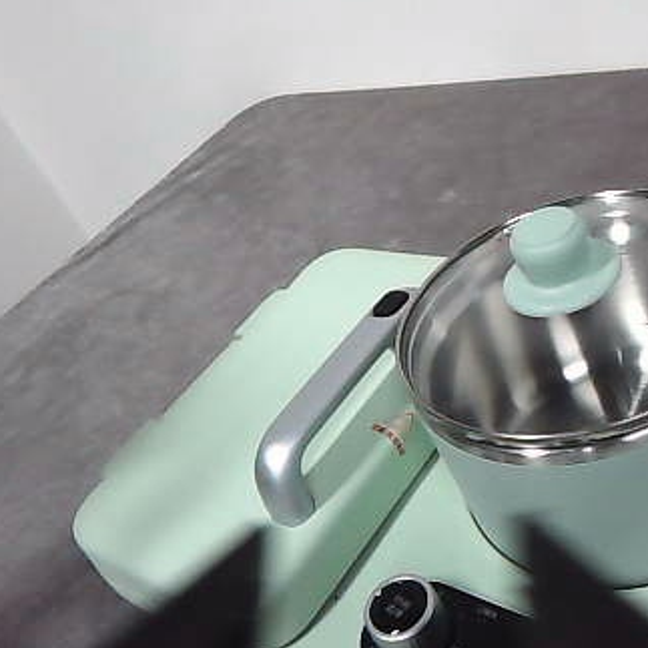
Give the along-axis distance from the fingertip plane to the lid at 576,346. 242 millimeters
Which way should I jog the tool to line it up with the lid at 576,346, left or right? right
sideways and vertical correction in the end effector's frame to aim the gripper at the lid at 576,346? right: 77 millimeters; down: 69 millimeters
